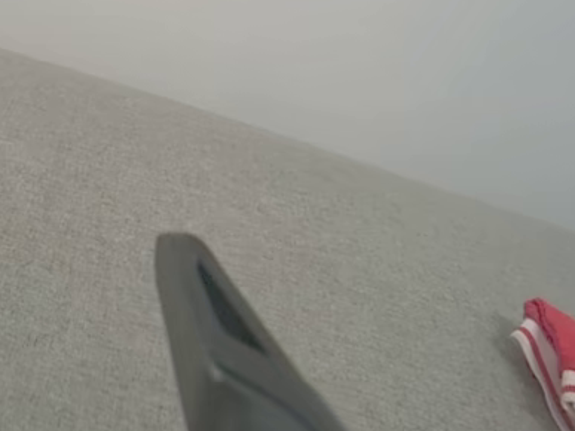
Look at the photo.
**Out of the spot at pixel (312, 318) and the spot at pixel (100, 104), which one is the farther away?**
The spot at pixel (100, 104).

**What depth does the camera see the spot at pixel (480, 219) at (centimetres)? Round it. Say it as you would aloud.**
Fifty-two centimetres.

**Camera-to-spot at pixel (48, 375) range (centimetres)? Round it. Say it as you would aloud.**
Twenty-five centimetres.

**Compute the depth of the spot at pixel (489, 2) in camera coordinates. Give it in centimetres. Round it. Say it as you would aloud.**
Seventy-one centimetres.

